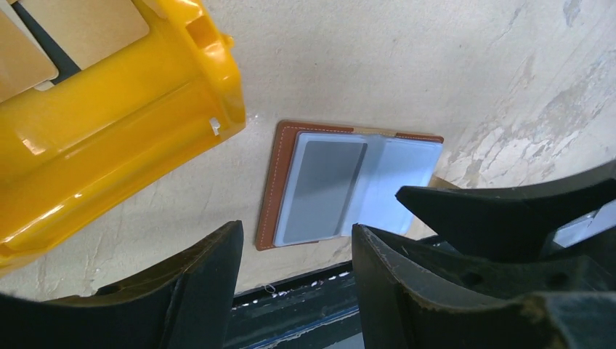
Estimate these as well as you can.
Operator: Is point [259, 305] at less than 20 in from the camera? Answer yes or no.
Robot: Yes
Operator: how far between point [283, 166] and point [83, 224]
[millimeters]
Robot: 117 mm
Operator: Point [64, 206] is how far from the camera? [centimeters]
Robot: 12.1 cm
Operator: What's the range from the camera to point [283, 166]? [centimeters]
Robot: 21.6 cm
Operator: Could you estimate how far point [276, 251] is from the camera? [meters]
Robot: 0.258 m
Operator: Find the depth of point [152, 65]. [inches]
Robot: 5.9 in
